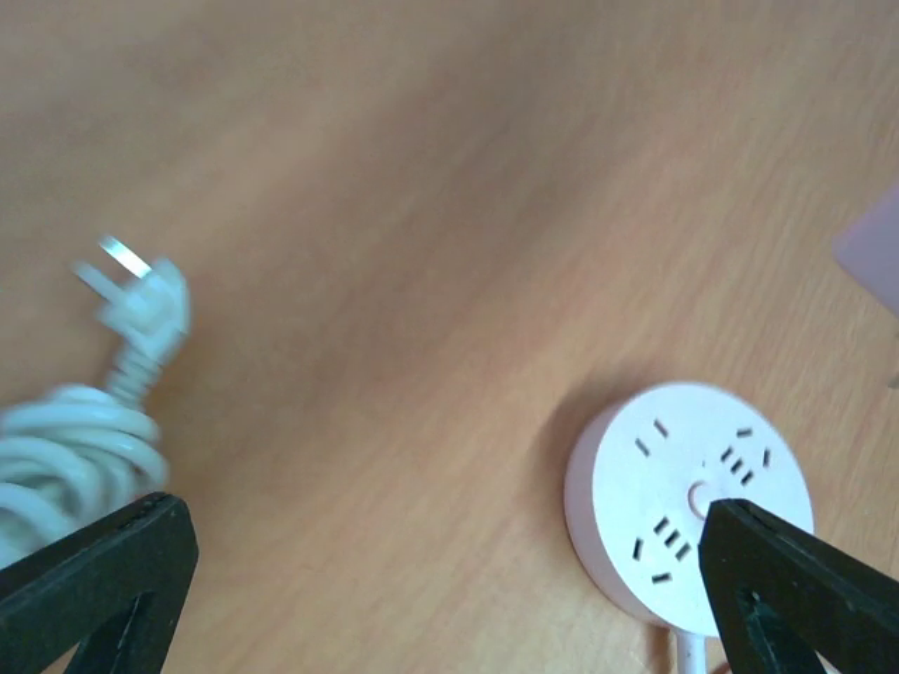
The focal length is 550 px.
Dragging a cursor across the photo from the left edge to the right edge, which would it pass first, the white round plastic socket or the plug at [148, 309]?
the plug

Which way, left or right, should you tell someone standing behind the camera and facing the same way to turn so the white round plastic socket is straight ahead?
right

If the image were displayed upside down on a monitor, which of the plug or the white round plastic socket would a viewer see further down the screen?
the plug

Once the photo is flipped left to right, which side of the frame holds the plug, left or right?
right

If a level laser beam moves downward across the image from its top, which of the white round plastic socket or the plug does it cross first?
the plug

